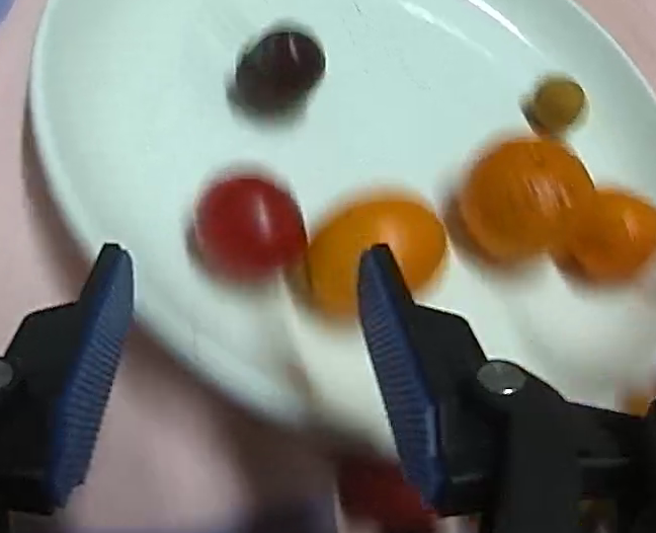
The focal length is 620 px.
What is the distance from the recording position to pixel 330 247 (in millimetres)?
166

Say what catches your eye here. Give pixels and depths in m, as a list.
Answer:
- mandarin (526, 202): 0.190 m
- small tan fruit (557, 105): 0.245 m
- orange tomato (408, 230): 0.169 m
- red tomato (250, 227): 0.161 m
- dark cherry (280, 70): 0.200 m

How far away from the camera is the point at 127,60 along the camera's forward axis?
0.198 m

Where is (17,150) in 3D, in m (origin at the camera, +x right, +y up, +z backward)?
(-0.099, 0.034, -0.179)

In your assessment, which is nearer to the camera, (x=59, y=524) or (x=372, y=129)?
(x=59, y=524)

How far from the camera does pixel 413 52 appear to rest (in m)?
0.258

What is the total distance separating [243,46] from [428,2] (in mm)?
102

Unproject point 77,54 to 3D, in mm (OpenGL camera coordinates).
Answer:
(-79, 65, -176)

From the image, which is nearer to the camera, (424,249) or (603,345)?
(424,249)

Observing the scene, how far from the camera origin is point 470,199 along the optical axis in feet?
0.654

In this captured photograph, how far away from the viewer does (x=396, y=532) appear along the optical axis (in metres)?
0.161

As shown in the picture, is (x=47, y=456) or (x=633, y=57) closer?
(x=47, y=456)

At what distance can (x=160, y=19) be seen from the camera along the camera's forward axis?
213mm

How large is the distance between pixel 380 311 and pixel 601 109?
0.208 m

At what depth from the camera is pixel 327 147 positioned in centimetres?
21.8

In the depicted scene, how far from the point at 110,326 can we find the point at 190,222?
86 millimetres

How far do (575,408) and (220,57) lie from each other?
18.6 centimetres

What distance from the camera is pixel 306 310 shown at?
7.16 inches
